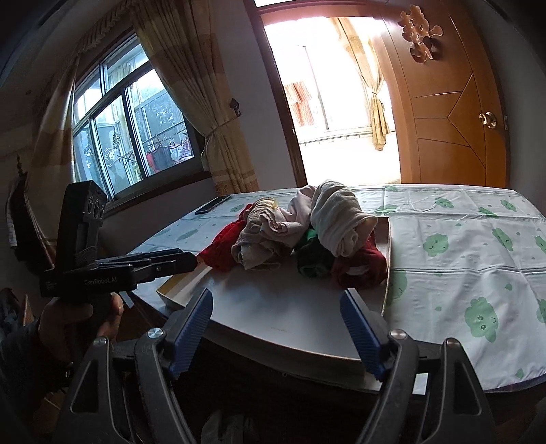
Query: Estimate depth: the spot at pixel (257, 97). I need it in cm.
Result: About 103.3 centimetres.
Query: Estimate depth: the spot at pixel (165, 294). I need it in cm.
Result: About 29.4 centimetres.
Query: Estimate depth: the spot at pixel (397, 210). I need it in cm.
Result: About 38.0 centimetres.
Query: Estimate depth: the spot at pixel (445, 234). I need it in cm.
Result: About 26.8 centimetres.
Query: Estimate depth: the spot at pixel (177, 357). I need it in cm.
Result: About 6.5 centimetres.
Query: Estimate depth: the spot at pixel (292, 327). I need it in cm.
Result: About 21.3 centimetres.
